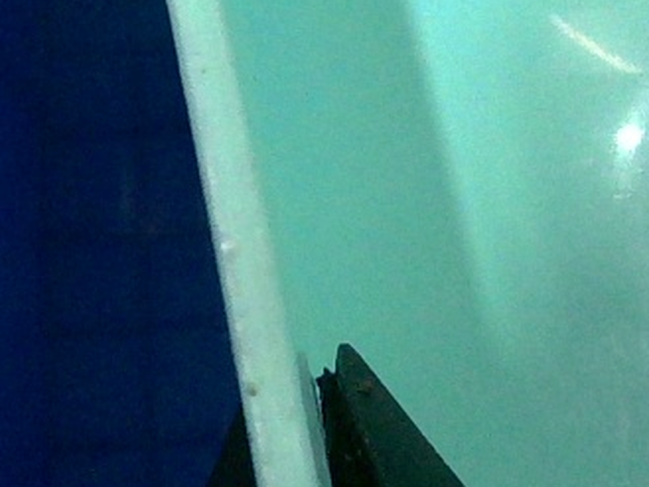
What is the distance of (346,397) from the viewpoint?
3.42 inches

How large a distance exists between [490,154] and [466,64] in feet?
0.06

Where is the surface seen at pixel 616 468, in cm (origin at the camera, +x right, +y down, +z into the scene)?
(5.4, 4.2, 15.7)

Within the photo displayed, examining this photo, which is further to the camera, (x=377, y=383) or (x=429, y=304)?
(x=429, y=304)

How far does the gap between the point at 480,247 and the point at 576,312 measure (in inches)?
0.87

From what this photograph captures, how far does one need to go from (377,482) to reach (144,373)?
0.16m

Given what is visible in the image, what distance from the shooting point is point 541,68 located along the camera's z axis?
16.3 centimetres

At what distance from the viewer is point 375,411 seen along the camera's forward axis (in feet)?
0.28

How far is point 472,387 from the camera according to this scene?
0.15m

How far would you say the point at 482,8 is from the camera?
0.534 ft

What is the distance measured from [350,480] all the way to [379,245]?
79 mm

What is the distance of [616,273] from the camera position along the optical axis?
0.16 m

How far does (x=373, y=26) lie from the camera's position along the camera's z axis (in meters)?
0.16

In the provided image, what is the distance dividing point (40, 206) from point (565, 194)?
5.98 inches

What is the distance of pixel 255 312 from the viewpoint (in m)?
0.07

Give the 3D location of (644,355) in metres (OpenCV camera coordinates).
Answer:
(0.060, 0.021, 0.160)

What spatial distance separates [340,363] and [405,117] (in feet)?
0.26

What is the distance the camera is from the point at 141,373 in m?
0.23

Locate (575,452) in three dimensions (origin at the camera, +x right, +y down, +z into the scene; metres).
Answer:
(0.046, 0.039, 0.156)
